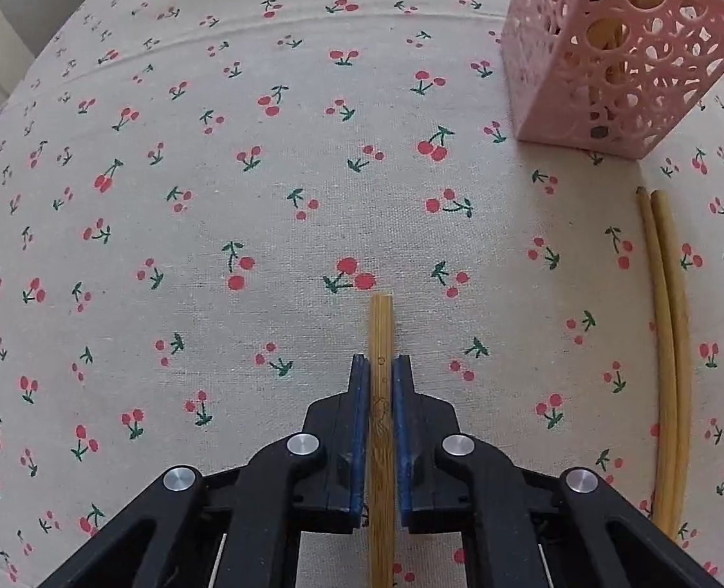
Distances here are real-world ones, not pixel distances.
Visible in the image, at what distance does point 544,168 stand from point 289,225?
106mm

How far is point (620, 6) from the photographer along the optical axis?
0.072 meters

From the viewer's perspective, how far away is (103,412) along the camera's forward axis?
12.7cm

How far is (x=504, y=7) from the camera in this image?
0.173m

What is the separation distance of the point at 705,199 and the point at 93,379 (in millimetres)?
292

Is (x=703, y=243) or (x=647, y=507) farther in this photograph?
(x=703, y=243)

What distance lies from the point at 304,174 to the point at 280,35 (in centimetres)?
9.2

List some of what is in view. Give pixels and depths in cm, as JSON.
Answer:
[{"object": "cherry-print tablecloth", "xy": [190, 174], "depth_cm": 15.1}, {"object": "pink perforated holder", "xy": [615, 64], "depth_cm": 9.6}, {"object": "flat bamboo chopstick", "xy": [381, 328], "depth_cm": 13.2}]

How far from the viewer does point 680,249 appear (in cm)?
13.5

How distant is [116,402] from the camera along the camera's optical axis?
12.8 centimetres

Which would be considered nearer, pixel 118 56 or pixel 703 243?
pixel 703 243

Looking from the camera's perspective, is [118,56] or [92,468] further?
[118,56]

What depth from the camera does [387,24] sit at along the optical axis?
171 millimetres

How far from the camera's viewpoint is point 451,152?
15.0cm

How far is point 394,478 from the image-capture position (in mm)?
119

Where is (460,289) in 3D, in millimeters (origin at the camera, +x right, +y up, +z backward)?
(34, 2, -135)

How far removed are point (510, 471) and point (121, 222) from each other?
0.167m

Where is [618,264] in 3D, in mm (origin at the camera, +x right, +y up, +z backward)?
(102, 11, -135)
